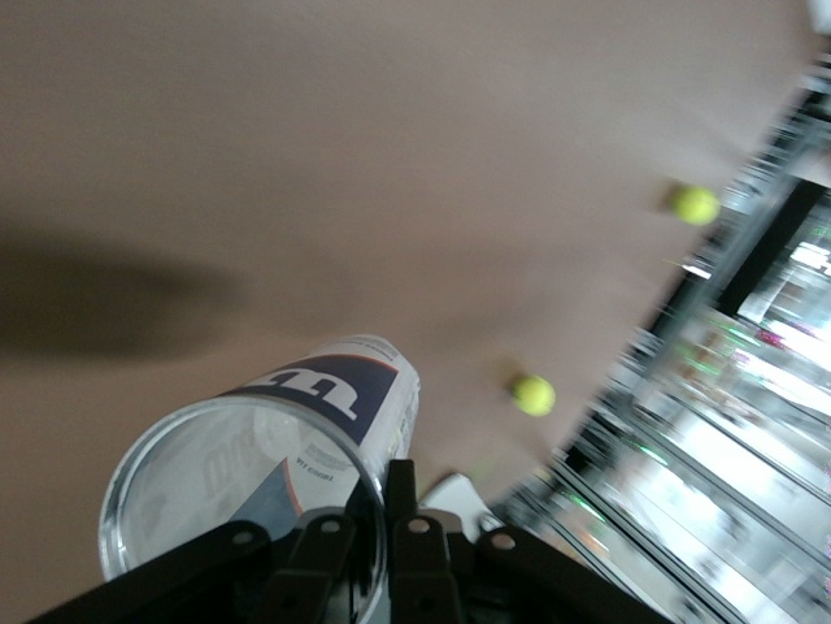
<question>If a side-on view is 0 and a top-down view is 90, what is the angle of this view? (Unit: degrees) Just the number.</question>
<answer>32</answer>
